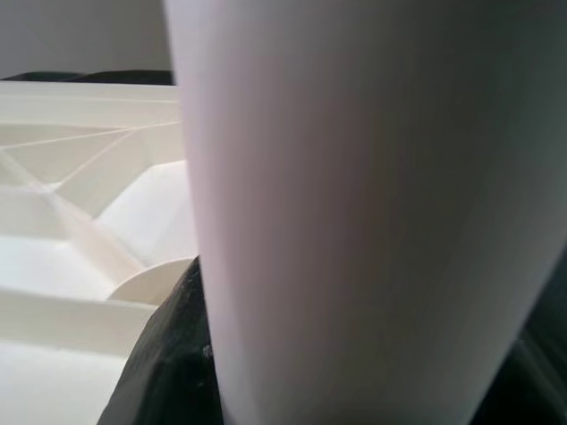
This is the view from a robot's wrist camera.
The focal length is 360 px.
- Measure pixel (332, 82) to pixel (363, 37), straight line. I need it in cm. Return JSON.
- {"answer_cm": 0.6}
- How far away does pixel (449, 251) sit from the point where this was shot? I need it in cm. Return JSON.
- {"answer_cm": 5.5}
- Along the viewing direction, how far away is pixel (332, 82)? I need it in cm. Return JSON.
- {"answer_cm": 4.6}
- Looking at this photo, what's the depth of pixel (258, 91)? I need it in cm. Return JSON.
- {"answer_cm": 4.8}
